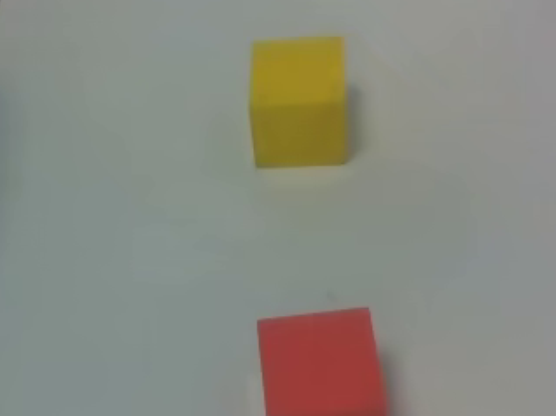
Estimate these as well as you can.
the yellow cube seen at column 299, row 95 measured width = 3.9 cm
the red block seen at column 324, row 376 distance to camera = 36.6 cm
